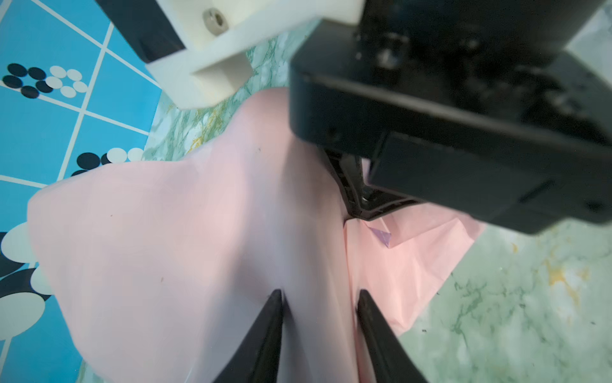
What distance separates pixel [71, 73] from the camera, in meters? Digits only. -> 0.301
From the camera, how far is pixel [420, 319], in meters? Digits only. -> 0.134
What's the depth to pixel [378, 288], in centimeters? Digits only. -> 13.7
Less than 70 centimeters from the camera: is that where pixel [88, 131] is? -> Yes.
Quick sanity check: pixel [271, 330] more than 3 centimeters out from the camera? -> Yes.
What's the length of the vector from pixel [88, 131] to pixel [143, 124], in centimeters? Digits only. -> 7.1
